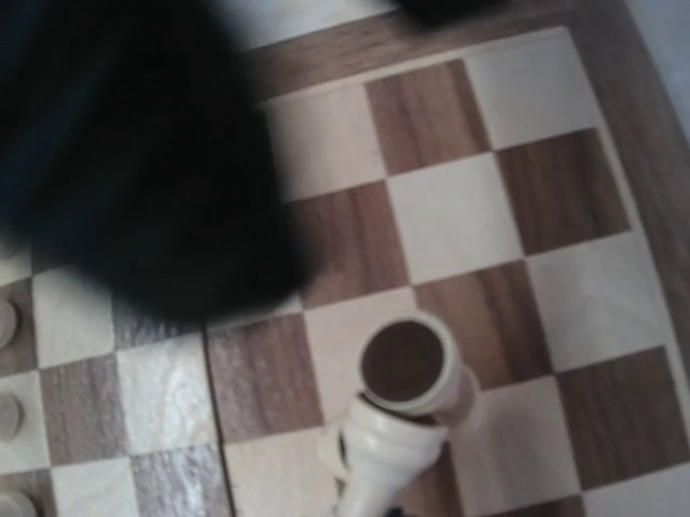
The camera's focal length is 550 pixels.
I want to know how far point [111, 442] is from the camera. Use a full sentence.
In camera coordinates, point [111, 442] has a depth of 14.8cm.
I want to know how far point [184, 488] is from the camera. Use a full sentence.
In camera coordinates, point [184, 488] has a depth of 14.1cm.
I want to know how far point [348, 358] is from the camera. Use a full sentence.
In camera coordinates, point [348, 358] has a depth of 14.0cm.
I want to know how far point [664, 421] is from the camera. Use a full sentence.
In camera coordinates, point [664, 421] has a depth of 12.2cm.
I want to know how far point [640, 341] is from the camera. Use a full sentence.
In camera coordinates, point [640, 341] has a depth of 12.8cm.
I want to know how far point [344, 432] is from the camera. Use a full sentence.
In camera coordinates, point [344, 432] has a depth of 8.9cm.
